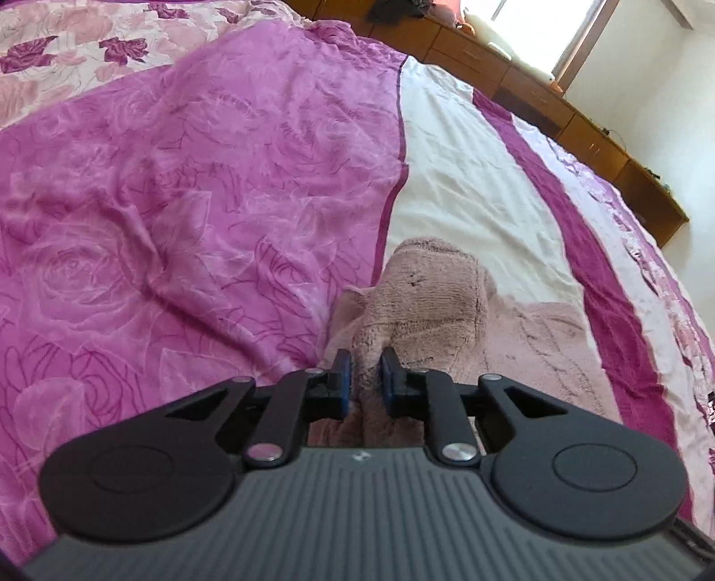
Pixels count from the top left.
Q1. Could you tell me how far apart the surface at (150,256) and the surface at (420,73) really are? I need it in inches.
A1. Approximately 44.2 inches.

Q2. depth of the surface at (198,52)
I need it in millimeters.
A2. Approximately 381 millimeters.

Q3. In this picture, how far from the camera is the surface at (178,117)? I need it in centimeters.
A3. Approximately 26.1 centimeters.

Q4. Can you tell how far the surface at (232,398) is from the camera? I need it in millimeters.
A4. Approximately 78 millimeters.

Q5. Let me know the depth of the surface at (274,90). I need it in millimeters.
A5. Approximately 398 millimeters.

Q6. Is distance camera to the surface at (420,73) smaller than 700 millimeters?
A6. No.

